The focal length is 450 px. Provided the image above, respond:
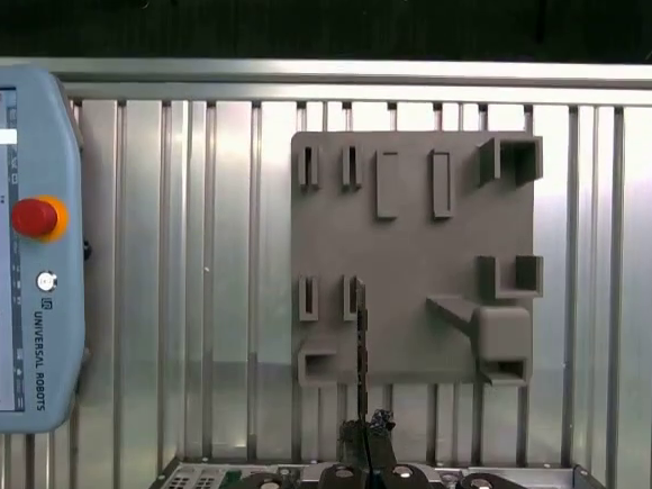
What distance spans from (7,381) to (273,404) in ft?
0.710

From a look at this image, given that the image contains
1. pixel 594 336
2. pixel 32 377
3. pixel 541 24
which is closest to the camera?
pixel 32 377

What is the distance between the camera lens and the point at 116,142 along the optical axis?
0.394 metres

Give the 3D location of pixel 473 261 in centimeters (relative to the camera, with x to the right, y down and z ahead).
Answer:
(12.7, 1.5, 37.8)

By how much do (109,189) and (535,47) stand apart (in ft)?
4.005

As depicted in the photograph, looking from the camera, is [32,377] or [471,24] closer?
[32,377]

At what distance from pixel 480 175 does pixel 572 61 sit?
1094 millimetres

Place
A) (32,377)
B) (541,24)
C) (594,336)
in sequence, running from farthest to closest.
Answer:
1. (541,24)
2. (594,336)
3. (32,377)

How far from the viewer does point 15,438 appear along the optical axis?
0.396 meters

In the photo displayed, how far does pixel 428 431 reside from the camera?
388mm

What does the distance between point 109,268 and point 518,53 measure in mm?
1216

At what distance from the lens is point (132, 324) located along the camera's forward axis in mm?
392

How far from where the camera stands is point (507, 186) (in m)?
0.380

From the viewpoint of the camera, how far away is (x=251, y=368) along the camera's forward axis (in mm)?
390

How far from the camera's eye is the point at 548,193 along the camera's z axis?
38.4 centimetres

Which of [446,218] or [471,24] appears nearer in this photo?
[446,218]

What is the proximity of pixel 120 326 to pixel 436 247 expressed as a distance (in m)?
0.285

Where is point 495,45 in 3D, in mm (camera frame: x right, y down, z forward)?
(462, -543, 1210)

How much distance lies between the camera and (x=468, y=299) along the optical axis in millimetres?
378

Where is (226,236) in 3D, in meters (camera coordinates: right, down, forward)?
(-0.087, -0.007, 0.391)

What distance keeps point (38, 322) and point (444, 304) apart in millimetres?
321

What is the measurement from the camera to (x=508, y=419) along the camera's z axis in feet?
1.257

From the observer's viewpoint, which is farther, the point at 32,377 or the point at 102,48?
the point at 102,48
